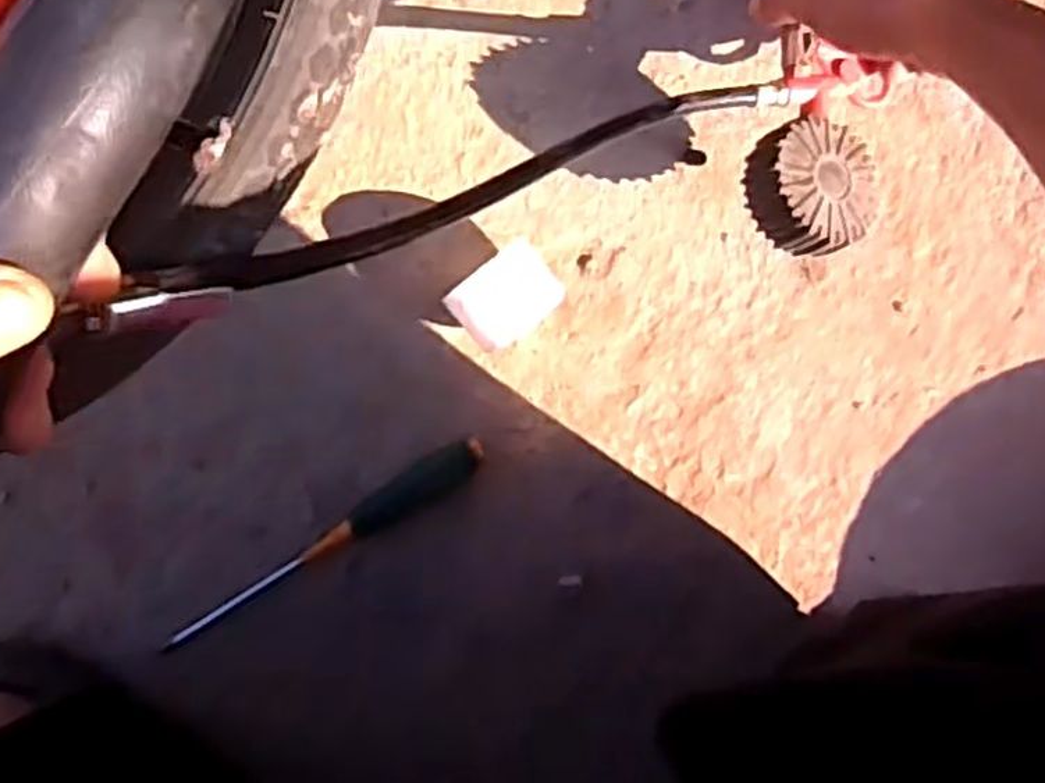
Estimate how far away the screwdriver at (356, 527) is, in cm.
57.4
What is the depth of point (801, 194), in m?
0.509
